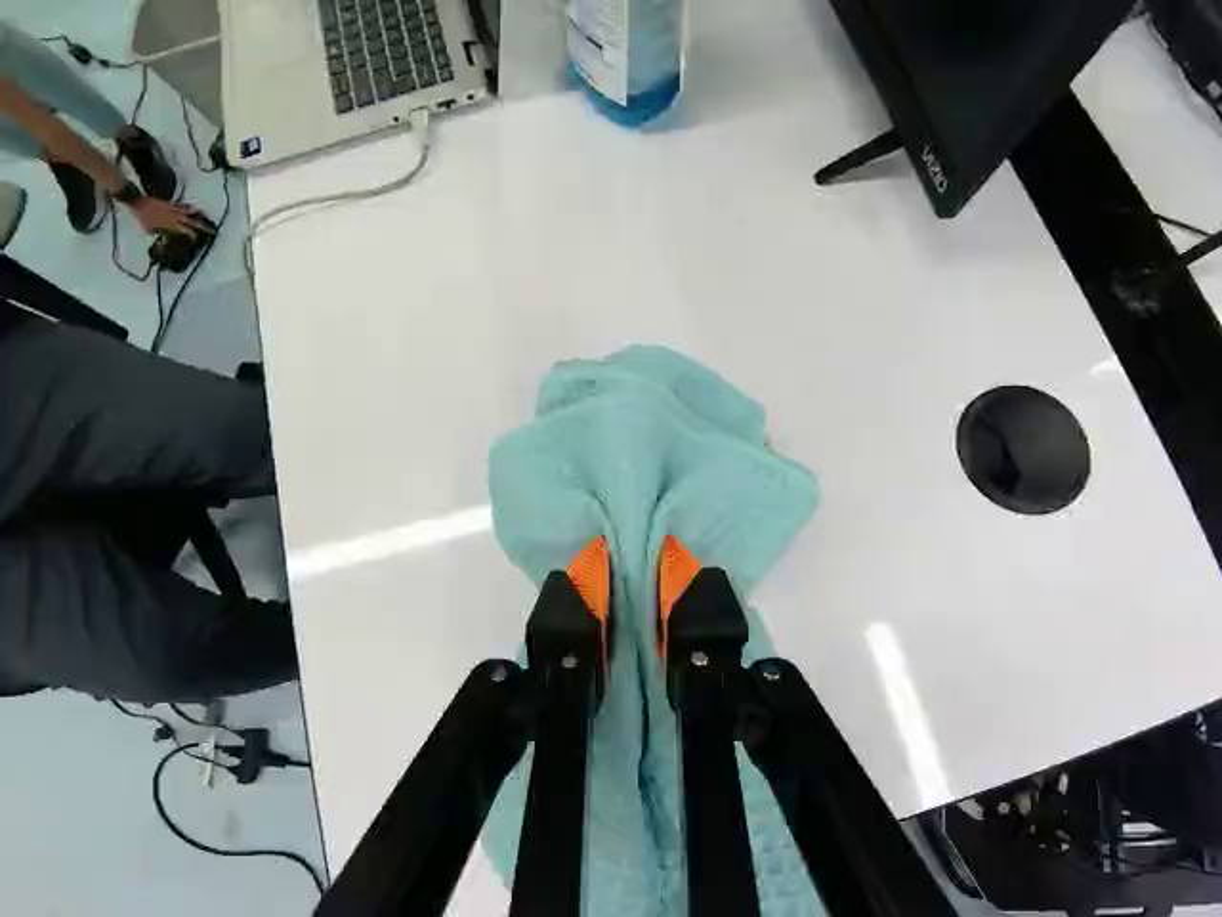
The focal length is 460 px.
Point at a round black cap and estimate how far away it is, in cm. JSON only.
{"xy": [1024, 449], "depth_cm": 30.1}
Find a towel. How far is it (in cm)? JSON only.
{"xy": [657, 449], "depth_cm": 18.6}
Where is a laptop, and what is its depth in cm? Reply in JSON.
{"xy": [363, 67], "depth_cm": 37.1}
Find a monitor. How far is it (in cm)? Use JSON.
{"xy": [974, 75], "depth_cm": 24.4}
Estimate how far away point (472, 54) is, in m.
0.372
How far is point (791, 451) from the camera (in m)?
0.307
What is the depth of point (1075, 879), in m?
0.744
